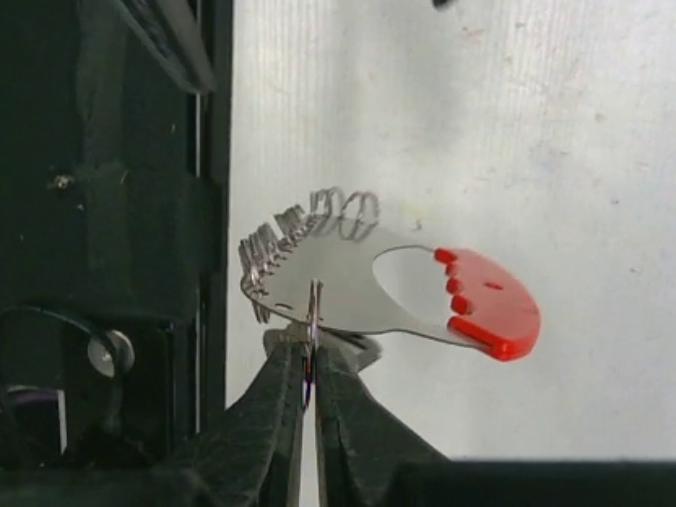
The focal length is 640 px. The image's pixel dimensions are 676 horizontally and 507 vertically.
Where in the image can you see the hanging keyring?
(340, 264)

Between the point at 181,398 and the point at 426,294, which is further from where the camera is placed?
the point at 181,398

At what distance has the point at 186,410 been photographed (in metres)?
0.392

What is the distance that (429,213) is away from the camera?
0.348m

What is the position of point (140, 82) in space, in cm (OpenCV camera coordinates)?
(-11.0, -9.5, 35.7)

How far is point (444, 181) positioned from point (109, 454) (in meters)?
0.244

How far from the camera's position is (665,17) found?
0.315 metres

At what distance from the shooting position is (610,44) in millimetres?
321

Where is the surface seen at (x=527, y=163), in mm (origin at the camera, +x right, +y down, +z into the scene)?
(98, -47, 337)

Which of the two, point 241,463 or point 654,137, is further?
point 654,137

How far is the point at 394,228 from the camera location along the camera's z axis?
0.352 metres

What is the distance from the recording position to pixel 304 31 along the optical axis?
0.340 metres

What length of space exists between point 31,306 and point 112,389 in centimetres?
7.3

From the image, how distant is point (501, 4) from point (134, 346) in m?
0.277

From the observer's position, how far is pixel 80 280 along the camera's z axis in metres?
0.385

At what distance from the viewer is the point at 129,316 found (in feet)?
1.261

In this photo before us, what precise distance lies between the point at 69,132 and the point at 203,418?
0.621 feet

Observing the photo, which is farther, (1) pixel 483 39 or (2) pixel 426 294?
(2) pixel 426 294
